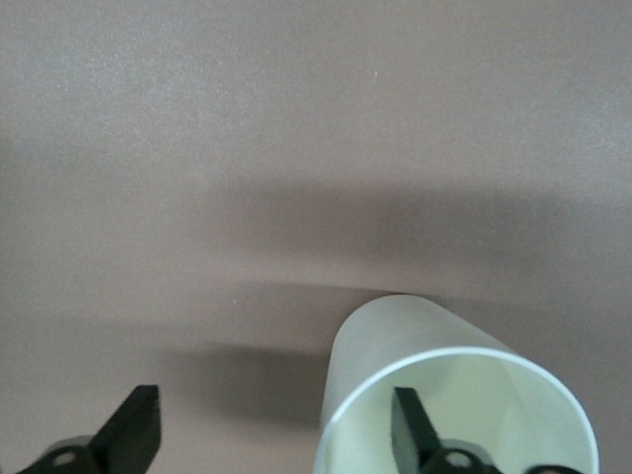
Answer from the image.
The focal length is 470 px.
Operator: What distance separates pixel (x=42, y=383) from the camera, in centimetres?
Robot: 20.4 centimetres
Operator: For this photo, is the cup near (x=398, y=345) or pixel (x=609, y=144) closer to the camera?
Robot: the cup near (x=398, y=345)
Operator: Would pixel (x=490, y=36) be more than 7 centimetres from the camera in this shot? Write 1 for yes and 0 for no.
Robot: 1
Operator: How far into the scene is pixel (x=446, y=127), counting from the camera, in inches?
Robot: 7.5 inches
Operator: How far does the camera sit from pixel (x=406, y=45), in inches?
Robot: 7.3 inches
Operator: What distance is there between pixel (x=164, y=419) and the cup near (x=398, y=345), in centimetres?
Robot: 12.8 centimetres
